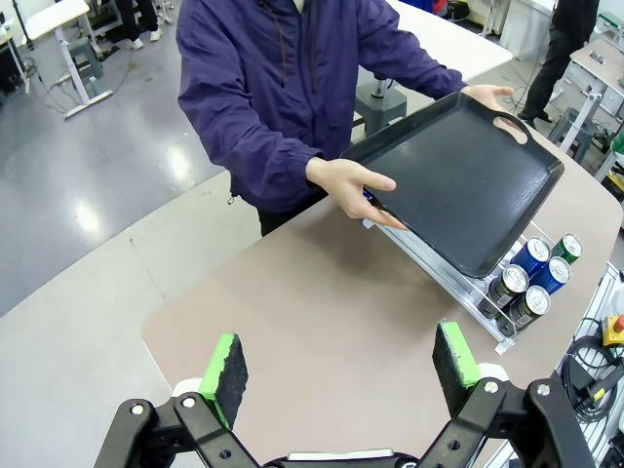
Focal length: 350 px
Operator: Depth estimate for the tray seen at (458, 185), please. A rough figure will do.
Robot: I'd estimate 22 inches.
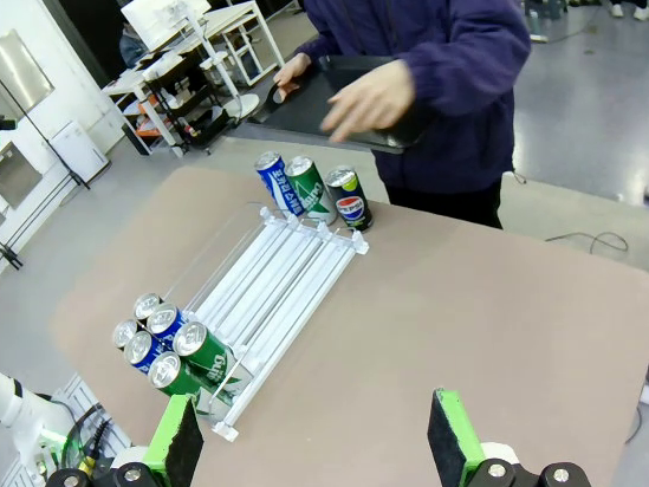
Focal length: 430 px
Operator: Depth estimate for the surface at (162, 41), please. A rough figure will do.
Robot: I'd estimate 102 inches.
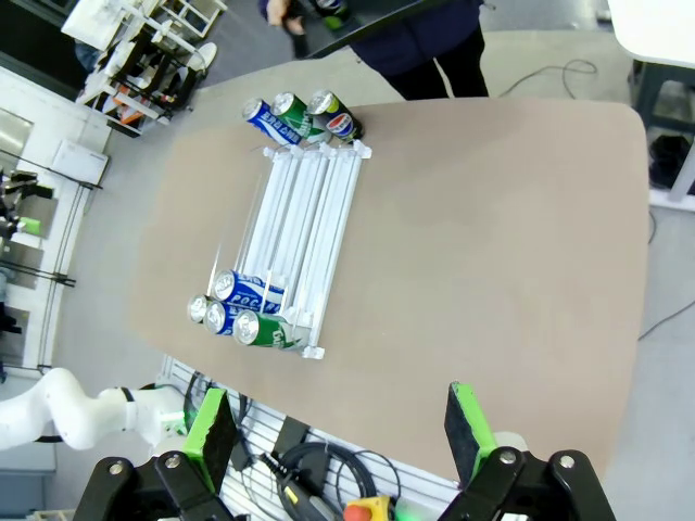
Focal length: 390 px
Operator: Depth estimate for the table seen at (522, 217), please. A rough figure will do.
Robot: I'd estimate 21 inches.
